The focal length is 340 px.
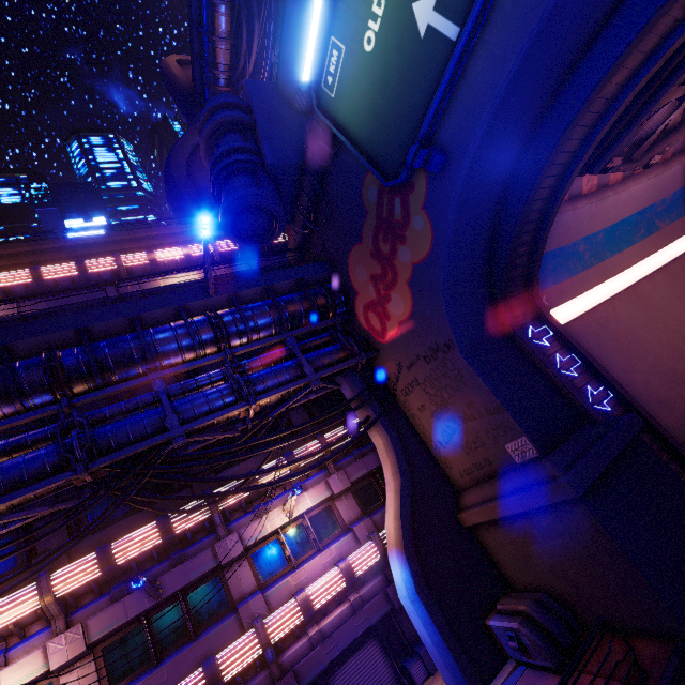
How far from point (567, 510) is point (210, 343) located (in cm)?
1235

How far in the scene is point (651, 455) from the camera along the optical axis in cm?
1041

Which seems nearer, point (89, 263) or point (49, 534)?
point (49, 534)

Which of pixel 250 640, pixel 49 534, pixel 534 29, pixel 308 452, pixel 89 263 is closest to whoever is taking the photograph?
pixel 534 29

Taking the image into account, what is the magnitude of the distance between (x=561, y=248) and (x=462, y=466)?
1015cm

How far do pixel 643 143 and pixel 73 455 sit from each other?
21.5m

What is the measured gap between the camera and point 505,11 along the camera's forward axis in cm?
743

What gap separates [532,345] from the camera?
39.7 feet

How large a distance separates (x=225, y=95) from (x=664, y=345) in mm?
23502

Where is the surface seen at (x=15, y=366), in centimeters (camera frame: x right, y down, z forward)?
(-970, 71, 1016)

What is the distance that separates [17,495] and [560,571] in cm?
1506

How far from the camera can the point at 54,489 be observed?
974 cm

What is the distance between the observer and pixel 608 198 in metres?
14.8

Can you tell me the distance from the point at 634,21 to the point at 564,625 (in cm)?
1497

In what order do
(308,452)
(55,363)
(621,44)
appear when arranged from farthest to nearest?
(308,452) → (55,363) → (621,44)

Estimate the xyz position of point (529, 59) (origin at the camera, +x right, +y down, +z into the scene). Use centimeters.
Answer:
(421, -638, 772)

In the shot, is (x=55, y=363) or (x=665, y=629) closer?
(x=665, y=629)

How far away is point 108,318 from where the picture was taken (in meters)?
11.5

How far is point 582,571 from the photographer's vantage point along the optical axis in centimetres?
942

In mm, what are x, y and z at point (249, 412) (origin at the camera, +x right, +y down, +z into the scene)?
(-3373, 2554, 12477)

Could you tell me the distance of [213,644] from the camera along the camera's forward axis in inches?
445

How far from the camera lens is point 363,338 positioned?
15484 millimetres

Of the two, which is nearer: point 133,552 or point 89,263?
point 133,552
